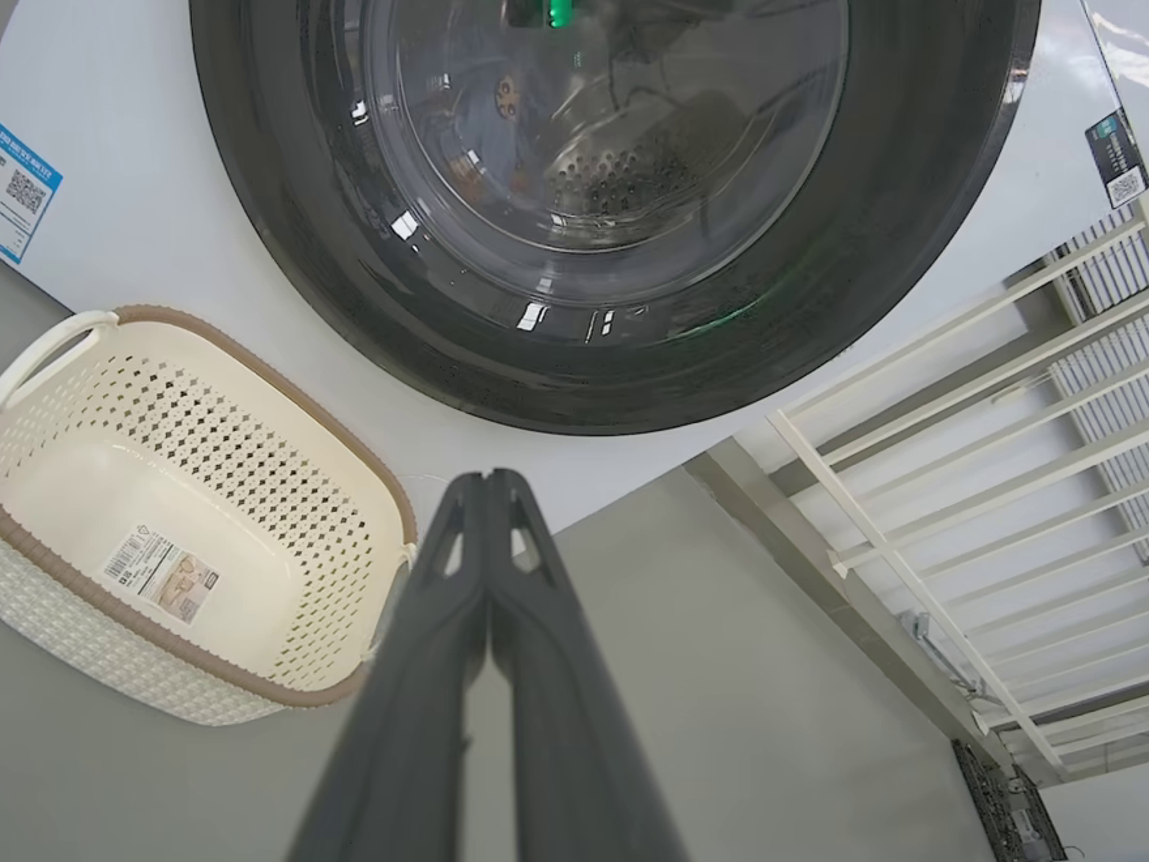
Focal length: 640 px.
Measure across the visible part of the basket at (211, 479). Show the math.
Physical size ≈ 23.1 cm
Endpoints: (86, 672), (279, 376)
Apparent size = √((279 − 86)² + (672 − 376)²) = 353 px
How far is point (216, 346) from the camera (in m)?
0.477
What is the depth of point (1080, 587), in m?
1.747
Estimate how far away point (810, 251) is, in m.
0.390
